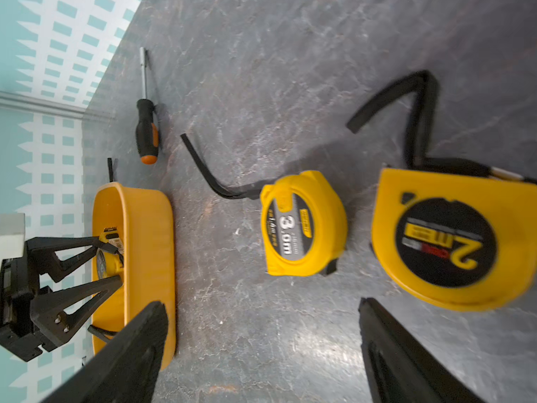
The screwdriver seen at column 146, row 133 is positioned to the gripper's left.
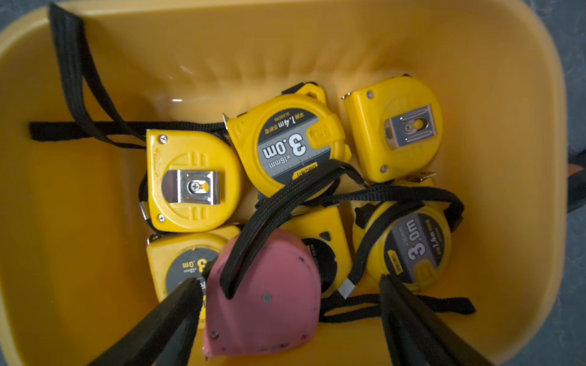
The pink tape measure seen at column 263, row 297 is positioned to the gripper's left.
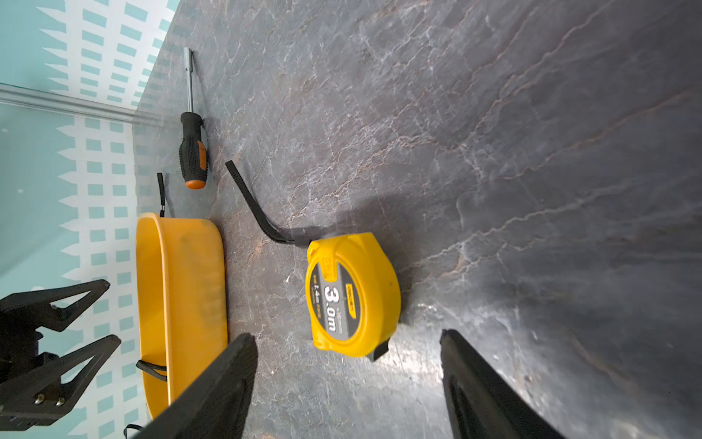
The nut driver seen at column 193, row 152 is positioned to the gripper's left.
